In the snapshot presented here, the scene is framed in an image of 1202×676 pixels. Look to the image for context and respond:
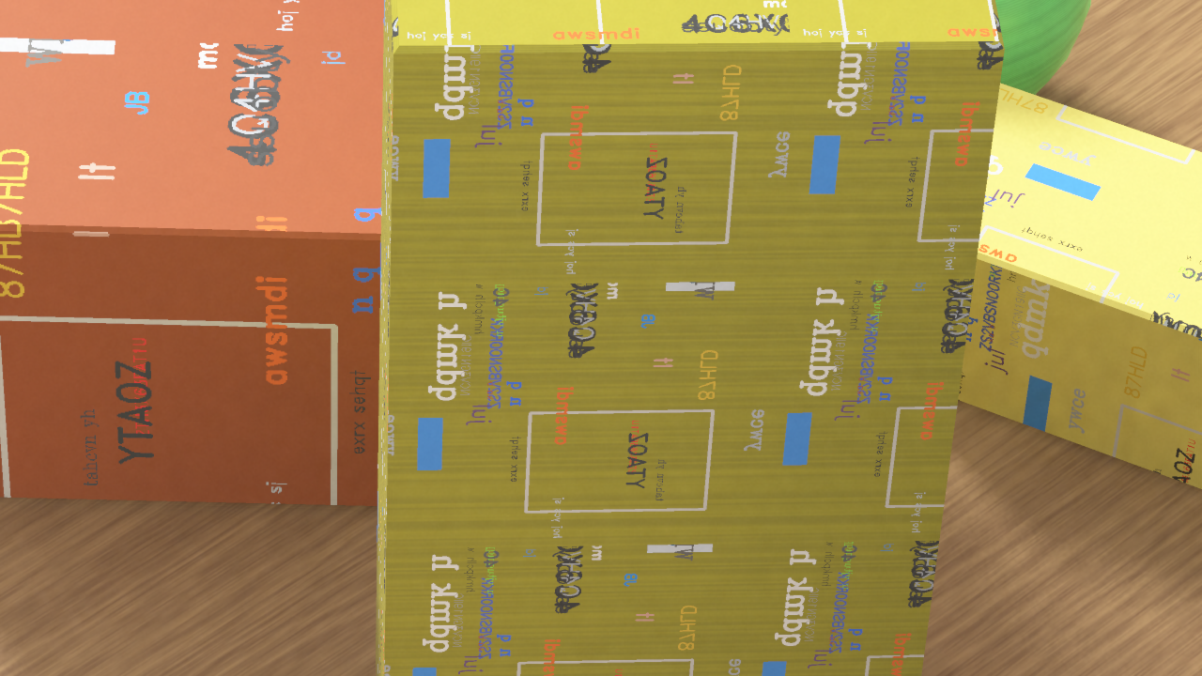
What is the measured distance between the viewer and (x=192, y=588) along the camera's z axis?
31.23 inches

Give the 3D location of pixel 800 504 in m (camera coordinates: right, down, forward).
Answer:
(0.030, 0.025, 0.708)

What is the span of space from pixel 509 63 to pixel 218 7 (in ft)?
0.559

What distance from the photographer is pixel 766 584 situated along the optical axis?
2.361 ft

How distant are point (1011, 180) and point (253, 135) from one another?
0.448 feet

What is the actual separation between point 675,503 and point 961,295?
0.190 feet

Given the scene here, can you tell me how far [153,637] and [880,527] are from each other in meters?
0.139

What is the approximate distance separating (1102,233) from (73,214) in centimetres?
18.0

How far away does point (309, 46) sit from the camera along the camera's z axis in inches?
31.42

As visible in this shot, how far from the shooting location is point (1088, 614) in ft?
2.617

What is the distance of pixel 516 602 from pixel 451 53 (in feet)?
0.364

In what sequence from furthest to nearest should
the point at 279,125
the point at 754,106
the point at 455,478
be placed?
the point at 279,125
the point at 455,478
the point at 754,106

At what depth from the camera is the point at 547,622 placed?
723mm

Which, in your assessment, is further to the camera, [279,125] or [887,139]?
[279,125]

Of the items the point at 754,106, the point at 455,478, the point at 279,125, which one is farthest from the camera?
the point at 279,125

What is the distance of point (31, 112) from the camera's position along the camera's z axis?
783 mm

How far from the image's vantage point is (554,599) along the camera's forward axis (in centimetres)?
71.9

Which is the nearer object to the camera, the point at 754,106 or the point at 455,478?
the point at 754,106

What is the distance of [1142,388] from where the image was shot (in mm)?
810

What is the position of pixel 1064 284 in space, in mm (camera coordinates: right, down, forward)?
(79, -9, 804)

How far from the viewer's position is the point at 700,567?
2.349ft

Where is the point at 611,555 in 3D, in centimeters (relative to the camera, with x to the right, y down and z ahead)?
(0.2, 3.3, 71.3)

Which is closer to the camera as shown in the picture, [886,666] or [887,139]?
[887,139]
